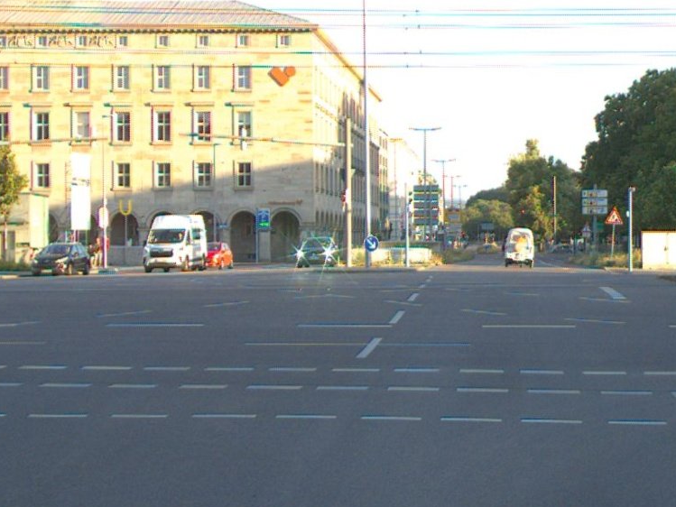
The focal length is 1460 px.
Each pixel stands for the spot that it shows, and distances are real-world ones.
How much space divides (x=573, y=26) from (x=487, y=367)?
23.7 metres

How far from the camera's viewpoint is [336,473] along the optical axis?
9647 mm

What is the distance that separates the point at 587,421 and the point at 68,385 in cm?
564

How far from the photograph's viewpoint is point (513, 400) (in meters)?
13.6

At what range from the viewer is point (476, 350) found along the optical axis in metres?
18.4

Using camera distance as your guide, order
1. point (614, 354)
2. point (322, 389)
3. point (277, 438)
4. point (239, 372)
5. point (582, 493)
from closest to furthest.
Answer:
point (582, 493)
point (277, 438)
point (322, 389)
point (239, 372)
point (614, 354)

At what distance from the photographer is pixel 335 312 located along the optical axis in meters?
26.5

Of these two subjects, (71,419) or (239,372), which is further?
(239,372)

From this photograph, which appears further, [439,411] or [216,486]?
[439,411]

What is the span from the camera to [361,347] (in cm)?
1922

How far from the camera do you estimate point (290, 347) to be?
760 inches

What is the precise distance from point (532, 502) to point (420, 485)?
899 millimetres

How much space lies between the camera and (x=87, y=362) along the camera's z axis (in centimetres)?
1768

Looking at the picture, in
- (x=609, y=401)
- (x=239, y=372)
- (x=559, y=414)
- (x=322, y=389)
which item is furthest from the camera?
(x=239, y=372)

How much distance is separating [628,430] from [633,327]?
1075cm

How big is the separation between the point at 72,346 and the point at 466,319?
7.07m

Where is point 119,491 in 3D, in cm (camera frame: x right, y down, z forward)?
(-130, 136, 901)

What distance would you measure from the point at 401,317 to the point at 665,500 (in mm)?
16510

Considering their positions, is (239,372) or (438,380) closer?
(438,380)

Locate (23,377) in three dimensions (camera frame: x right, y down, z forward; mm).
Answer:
(-3309, 1251, 16035)

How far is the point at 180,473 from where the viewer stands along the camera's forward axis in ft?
31.6

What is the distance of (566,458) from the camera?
10.3m

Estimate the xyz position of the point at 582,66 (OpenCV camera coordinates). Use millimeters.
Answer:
(6555, -4813, 38711)
